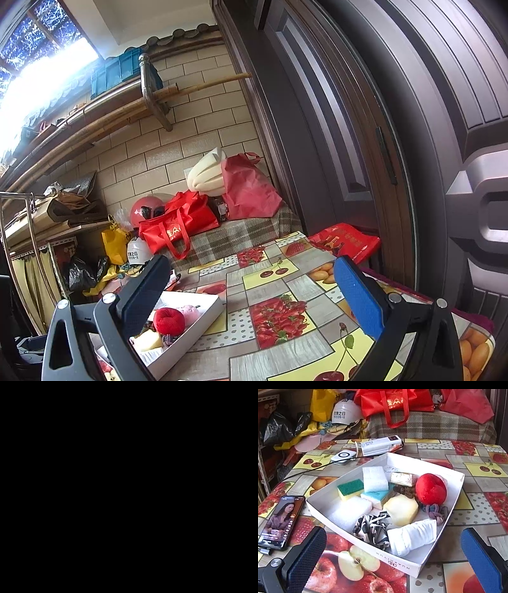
Query: depth from camera for point (x=410, y=412)
(Unit: mm) A rough figure will do.
Result: The camera is 759 mm from point (x=410, y=412).
Query: Tell me the distance from the camera to the white foam block at pixel (x=375, y=478). (Unit: mm) A rough figure will do.
Result: It's 349 mm away.
Query: Estimate the distance from the camera to the shallow white cardboard tray at pixel (x=395, y=563). (Unit: mm) A rough figure will do.
Result: About 212 mm.
